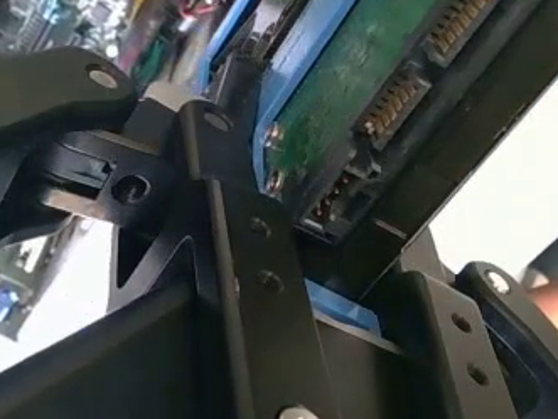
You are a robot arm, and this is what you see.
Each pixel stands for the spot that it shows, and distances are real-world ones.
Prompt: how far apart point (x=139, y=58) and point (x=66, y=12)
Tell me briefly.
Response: I'd say 8.3 cm.

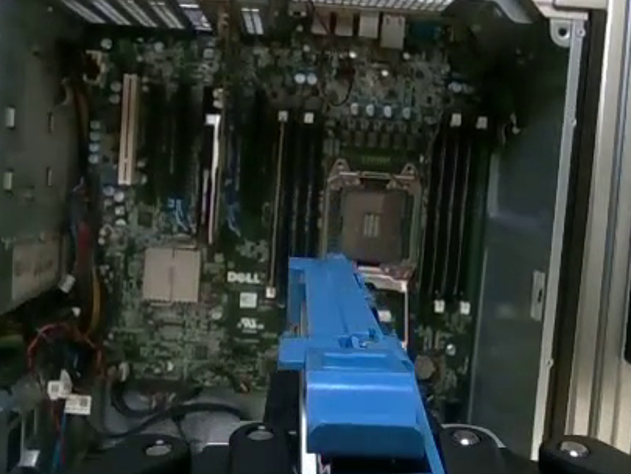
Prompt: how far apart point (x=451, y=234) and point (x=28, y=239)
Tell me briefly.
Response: I'd say 32.2 cm.

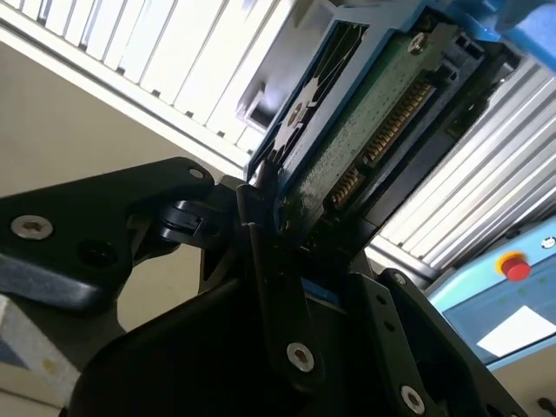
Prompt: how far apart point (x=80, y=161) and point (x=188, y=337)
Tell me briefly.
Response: I'd say 145.7 cm.

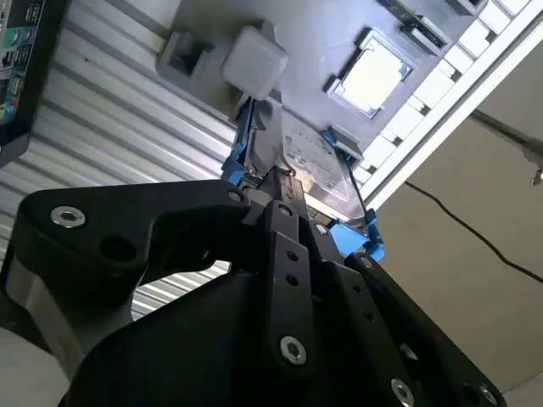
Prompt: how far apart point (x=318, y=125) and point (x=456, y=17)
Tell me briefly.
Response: I'd say 14.5 cm.

